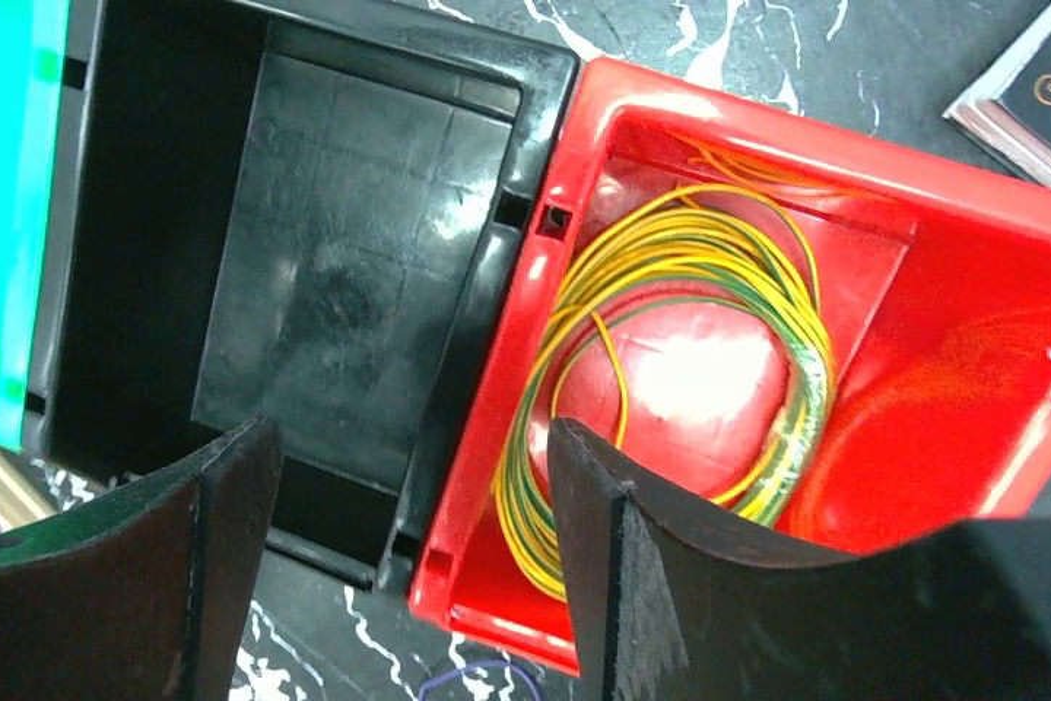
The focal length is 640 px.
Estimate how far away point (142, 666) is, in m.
0.08
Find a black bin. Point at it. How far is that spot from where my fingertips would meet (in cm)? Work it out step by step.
Where the fingertips would meet: pixel (409, 432), depth ~ 14.9 cm
Black bin: pixel (307, 142), depth ~ 22.5 cm
Ahead = object depth - fingertip depth = 22.5 - 14.9 = 7.6 cm
Right of the fingertips ~ -4.1 cm
Down from the fingertips ~ -9.4 cm
Total distance = sqrt(ahead**2 + right**2 + down**2) = sqrt(7.6**2 + (-4.1)**2 + (-9.4)**2) = 12.8 cm
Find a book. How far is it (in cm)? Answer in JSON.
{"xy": [1007, 110], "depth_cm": 16.5}
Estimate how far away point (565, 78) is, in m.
0.13
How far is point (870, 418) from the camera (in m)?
0.19
